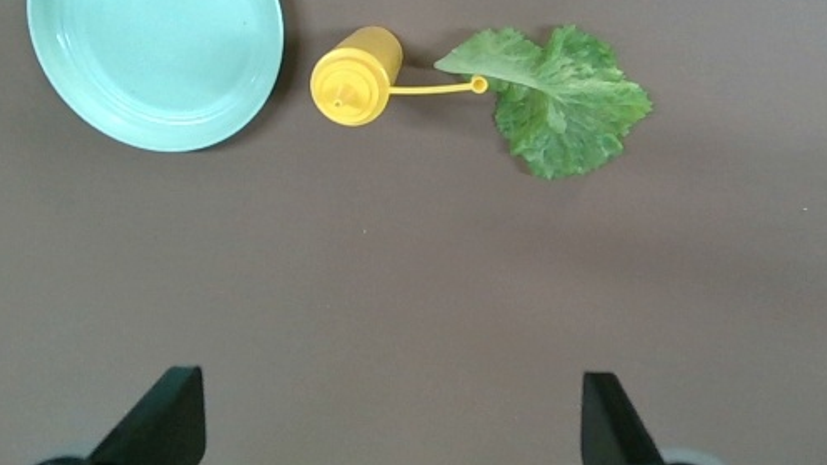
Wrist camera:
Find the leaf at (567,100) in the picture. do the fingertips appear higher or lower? lower
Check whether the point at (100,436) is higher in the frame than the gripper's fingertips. no
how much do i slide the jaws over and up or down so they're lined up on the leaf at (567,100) 11.4 cm right / 5.9 cm up
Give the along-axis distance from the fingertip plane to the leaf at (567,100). 35.4 cm
